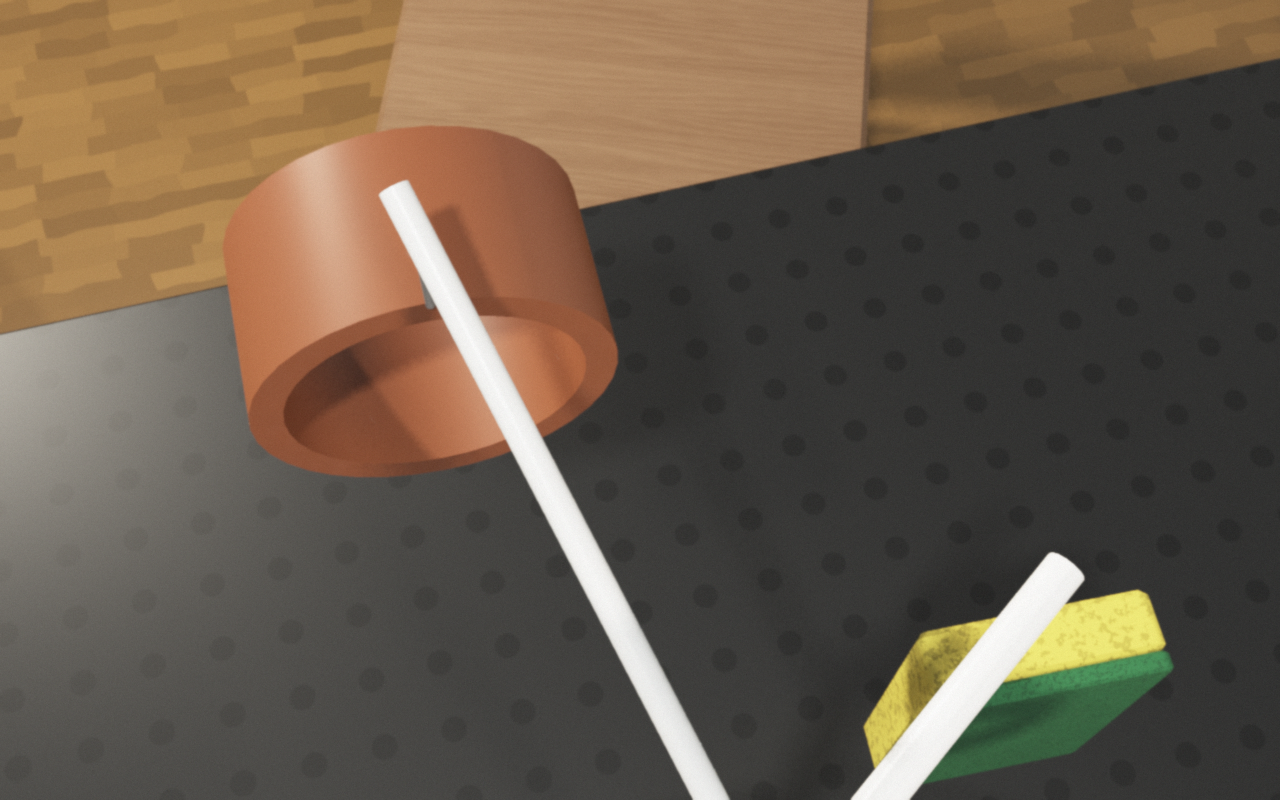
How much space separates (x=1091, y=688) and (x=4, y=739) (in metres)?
0.47

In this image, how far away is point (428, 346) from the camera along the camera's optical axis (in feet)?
1.42

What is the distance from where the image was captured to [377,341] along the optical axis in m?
0.43

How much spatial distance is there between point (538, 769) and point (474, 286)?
1.237ft

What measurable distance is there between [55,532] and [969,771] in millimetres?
433

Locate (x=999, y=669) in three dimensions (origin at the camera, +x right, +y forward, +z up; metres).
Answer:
(0.078, 0.336, -0.059)

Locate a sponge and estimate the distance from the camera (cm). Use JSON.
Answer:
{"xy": [1039, 692], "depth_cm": 44.0}

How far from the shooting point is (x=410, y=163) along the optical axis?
1.179 ft

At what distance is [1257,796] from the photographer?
67.5 centimetres

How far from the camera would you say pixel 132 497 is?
726 mm

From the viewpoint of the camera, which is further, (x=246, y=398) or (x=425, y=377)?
(x=425, y=377)

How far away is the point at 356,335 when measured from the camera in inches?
13.71

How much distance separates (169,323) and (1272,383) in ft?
1.80

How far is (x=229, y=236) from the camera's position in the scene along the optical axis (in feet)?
1.25

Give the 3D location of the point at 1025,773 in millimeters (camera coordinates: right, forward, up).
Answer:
(169, 677, -164)

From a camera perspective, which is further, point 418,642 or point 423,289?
point 418,642

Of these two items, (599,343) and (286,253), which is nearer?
(286,253)

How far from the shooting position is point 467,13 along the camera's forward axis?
1437mm
